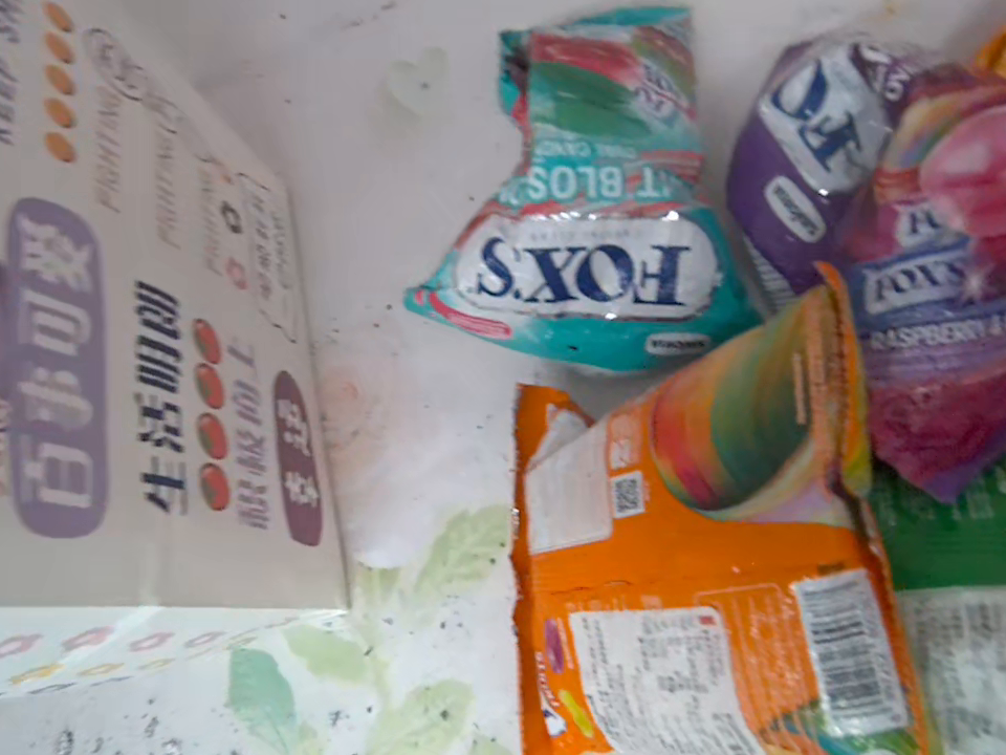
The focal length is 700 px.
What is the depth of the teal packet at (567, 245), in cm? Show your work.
Real size ≈ 12.5 cm
Edge pixels: (518, 31), (596, 368)
Size in pixels = √((596 − 518)² + (368 − 31)²) = 346 px
Depth = focal length × real size ÷ size in pixels = 700 × 12.5 ÷ 346 = 25.3 cm
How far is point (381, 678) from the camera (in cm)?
30.1
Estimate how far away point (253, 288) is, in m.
0.294
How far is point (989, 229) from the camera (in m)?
0.191
